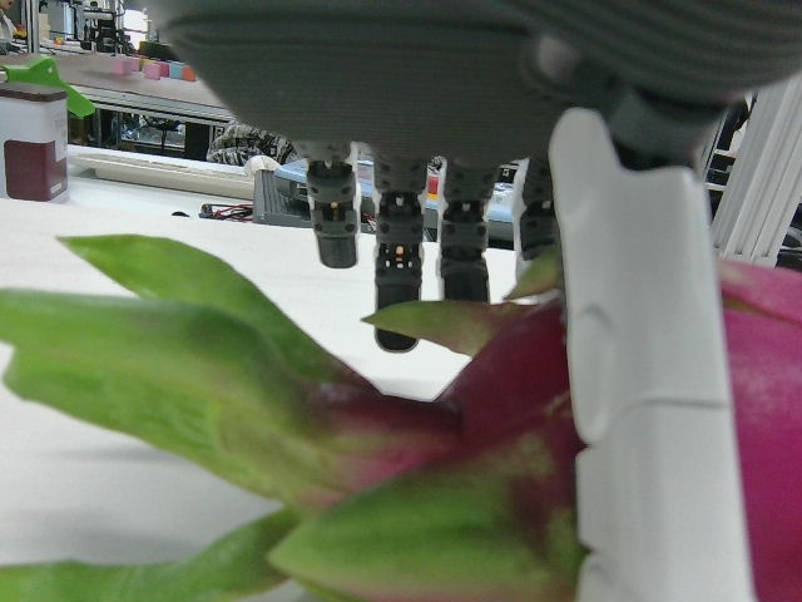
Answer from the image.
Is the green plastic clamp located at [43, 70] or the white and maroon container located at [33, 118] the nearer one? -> white and maroon container
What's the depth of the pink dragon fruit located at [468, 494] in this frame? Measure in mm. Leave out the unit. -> 92
